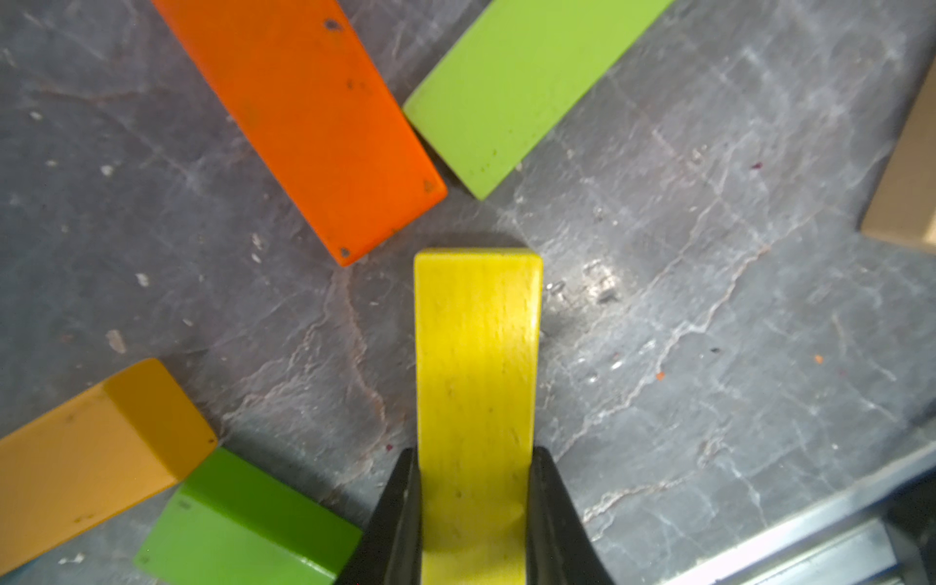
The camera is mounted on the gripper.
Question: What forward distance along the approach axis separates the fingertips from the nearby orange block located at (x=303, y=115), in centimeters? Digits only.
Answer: 0.8

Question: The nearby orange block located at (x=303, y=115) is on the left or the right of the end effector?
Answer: left

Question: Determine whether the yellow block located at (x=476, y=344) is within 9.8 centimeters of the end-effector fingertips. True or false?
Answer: true

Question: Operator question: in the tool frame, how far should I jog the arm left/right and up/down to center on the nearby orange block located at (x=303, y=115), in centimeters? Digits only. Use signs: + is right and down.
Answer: (-3.3, -8.7)

